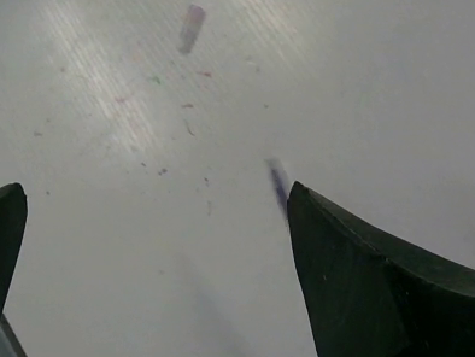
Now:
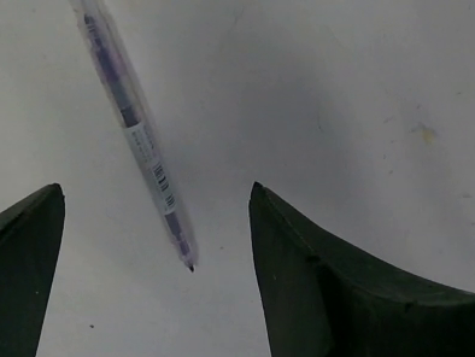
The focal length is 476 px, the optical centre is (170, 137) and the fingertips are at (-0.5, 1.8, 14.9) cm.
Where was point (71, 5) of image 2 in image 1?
[265, 164]
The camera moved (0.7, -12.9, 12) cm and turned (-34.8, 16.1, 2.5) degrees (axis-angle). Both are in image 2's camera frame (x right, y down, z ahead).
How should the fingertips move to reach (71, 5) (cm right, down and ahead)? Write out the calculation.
In image 1: (265, 164)
Lens distortion: small
Without the rotation = (265, 164) rotated by (34.8, -16.1, -2.5) degrees = (124, -157)
Parallax in y = -157 - 5 = -162 px
Pixels from centre = -157 - 137 = -294 px
Depth = (focal length × move down - pixels from centre × move ahead) / parallax = (476 × (-12.9) - (-294) × 12) / (-162) = (-6140.4 - (-3528)) / (-162) = -2612.4 / (-162) = 16.1 cm
Right of the camera = (x - centre x) × depth / focal length = (71 - 170) × 16.1 / 476 = -3.3 cm
Down from the camera = (y - centre y) × depth / focal length = (5 - 137) × 16.1 / 476 = -4.5 cm
Offset = (right, down, depth) - fingertips = (-3.3, -4.5, 16.1) - (-0.5, 1.8, 14.9) = (-2.8, -6.3, 1.2) cm
Would the fingertips close on that exact spot? no
